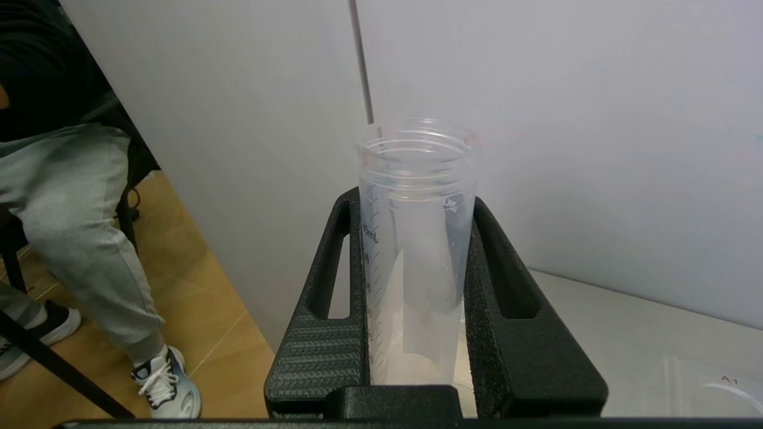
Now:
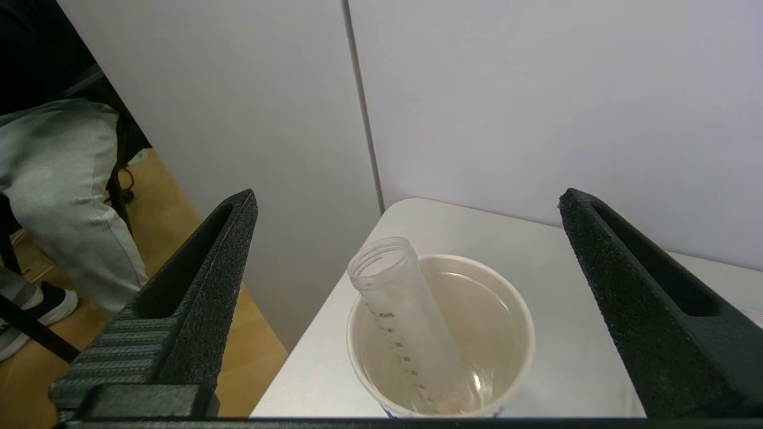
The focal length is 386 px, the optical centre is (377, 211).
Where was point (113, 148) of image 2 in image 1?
[124, 172]
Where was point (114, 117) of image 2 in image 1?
[126, 140]
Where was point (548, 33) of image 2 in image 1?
[552, 108]
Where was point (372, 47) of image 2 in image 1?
[387, 108]
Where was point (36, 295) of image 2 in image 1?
[40, 315]
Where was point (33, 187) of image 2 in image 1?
[47, 211]
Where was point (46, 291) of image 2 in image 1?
[50, 310]
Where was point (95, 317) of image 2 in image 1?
[98, 337]
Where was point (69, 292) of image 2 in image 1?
[72, 311]
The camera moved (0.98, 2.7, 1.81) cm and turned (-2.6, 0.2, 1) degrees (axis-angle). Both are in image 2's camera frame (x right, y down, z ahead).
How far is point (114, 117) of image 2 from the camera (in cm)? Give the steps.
In image 1: (126, 140)
Lens distortion: small
Without the rotation = (126, 140) rotated by (2.6, -0.2, -1) degrees = (120, 126)
Parallax in y = 126 - 117 = 9 px, too small to triangulate
Estimated depth ≈ 121.8 cm
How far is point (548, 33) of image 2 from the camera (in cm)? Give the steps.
In image 1: (552, 108)
Lens distortion: small
Without the rotation = (552, 108) rotated by (2.6, -0.2, -1) degrees = (551, 86)
Parallax in y = 86 - 33 = 53 px
Pixels from centre = 86 - 211 = -125 px
Depth = (focal length × move down - pixels from centre × move ahead) / parallax = (386 × 2.7 - (-125) × 1.81) / 53 = (1042.2 - (-226.25)) / 53 = 1268.45 / 53 = 23.9 cm
